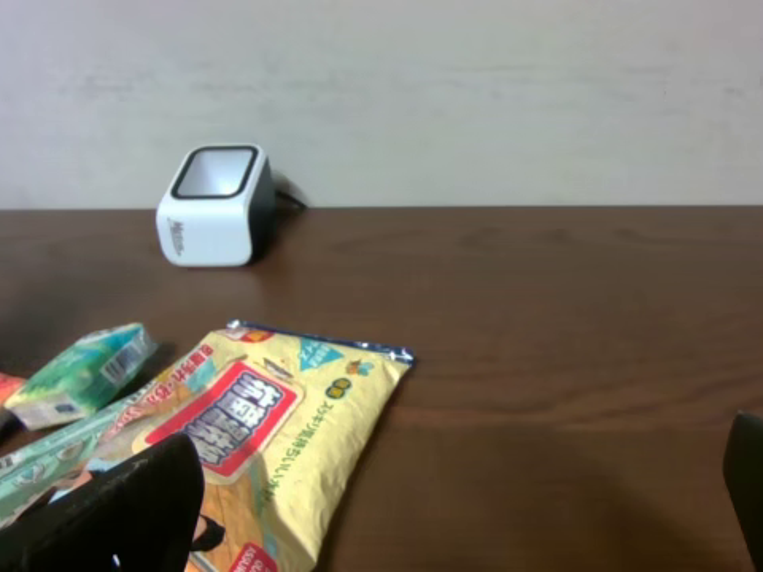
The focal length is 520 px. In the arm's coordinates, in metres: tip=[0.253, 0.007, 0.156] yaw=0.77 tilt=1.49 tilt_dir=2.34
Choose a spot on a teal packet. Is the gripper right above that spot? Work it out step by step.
Teal packet: at (70, 388)
Where the gripper would land: below the image
Error right in the image ≈ -0.227 m
Error up in the image ≈ 0.168 m
Image right, in the arm's axes = (cos(yaw), sin(yaw)) = (cos(0.77), sin(0.77)) = (0.718, 0.696)
Image up, in the arm's axes = (-sin(yaw), cos(yaw)) = (-0.696, 0.718)
Move = error right · image right + error up · image up = -0.227 · (0.718, 0.696) + 0.168 · (-0.696, 0.718) = (-0.280, -0.037) m
Target = tip + move = (0.253, 0.007) + (-0.280, -0.037) = (-0.027, -0.030) m
Length of the move = √((-0.280)² + (-0.037)²) = 0.282 m
Lined up (within 0.02 m)? 0.282 ≥ 0.02, so no
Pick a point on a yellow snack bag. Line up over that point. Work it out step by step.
Yellow snack bag: at (272, 396)
Where the gripper would land: below the image
Error right in the image ≈ -0.103 m
Error up in the image ≈ 0.157 m
Image right, in the arm's axes = (cos(yaw), sin(yaw)) = (cos(0.77), sin(0.77)) = (0.718, 0.696)
Image up, in the arm's axes = (-sin(yaw), cos(yaw)) = (-0.696, 0.718)
Move = error right · image right + error up · image up = -0.103 · (0.718, 0.696) + 0.157 · (-0.696, 0.718) = (-0.183, 0.041) m
Target = tip + move = (0.253, 0.007) + (-0.183, 0.041) = (0.070, 0.048) m
Length of the move = √((-0.183)² + 0.041²) = 0.188 m
Lined up already (within 0.02 m)? 0.188 ≥ 0.02, so no
